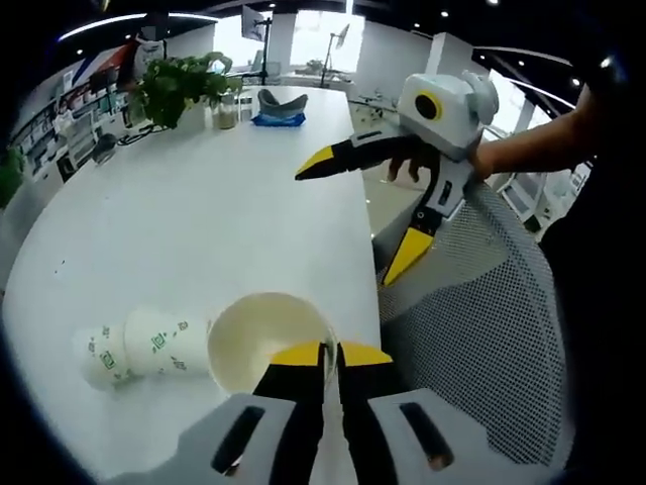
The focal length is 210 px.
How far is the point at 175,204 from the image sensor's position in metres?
0.313

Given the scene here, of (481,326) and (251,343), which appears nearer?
(251,343)

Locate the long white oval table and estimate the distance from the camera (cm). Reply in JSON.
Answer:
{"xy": [202, 202], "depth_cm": 32.6}

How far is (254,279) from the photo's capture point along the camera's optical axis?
0.247 meters

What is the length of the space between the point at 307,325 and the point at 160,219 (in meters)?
0.325

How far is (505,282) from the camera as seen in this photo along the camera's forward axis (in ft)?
0.503

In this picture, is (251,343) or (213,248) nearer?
(251,343)

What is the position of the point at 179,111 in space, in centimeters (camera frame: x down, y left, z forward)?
(-40.0, 45.7, 44.5)

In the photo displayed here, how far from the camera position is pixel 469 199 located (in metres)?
0.204

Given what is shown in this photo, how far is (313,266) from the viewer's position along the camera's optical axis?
27.4cm

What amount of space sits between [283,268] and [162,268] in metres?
0.175

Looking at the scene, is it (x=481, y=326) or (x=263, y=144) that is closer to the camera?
(x=481, y=326)

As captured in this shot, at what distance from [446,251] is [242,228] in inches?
10.91

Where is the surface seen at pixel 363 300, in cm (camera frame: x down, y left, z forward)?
(7.1, -4.4, 25.0)

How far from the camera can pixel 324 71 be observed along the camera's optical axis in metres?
2.144

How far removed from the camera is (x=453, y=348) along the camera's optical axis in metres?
0.178

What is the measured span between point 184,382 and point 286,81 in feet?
11.900

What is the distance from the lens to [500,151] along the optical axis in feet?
0.583
